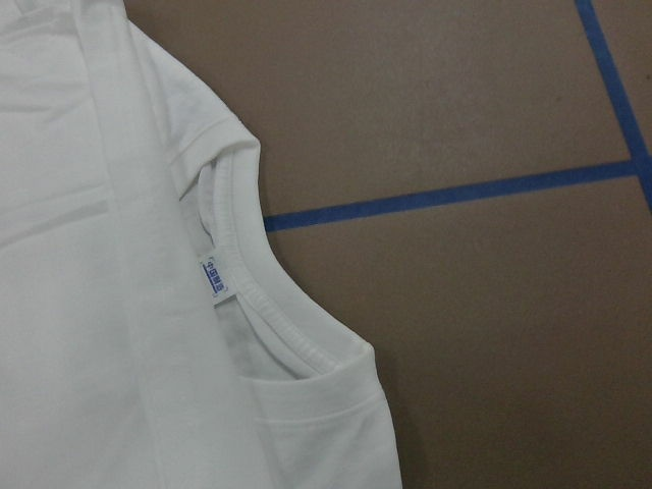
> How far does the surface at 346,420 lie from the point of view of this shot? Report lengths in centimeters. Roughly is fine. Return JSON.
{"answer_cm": 23}
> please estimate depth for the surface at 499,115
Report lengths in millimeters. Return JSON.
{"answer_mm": 285}
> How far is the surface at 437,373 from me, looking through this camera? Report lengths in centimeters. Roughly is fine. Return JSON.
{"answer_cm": 24}
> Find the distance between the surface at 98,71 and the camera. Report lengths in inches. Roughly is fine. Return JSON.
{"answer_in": 12}
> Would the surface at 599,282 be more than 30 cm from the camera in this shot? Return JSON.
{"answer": false}
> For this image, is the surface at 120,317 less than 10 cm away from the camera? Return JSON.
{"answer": false}
